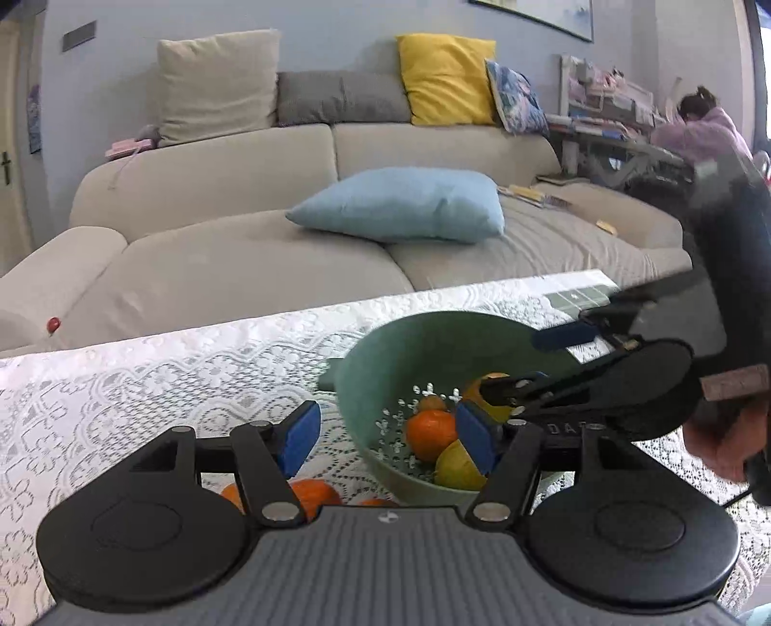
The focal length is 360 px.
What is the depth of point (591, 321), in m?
0.200
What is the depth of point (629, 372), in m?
0.124
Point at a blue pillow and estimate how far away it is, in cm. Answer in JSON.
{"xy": [389, 205], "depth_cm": 70.0}
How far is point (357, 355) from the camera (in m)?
0.289
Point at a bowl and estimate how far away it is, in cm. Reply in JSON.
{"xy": [413, 357], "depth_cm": 33.8}
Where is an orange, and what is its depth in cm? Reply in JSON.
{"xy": [429, 431], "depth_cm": 26.7}
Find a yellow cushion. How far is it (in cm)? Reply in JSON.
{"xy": [445, 79], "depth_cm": 113.5}
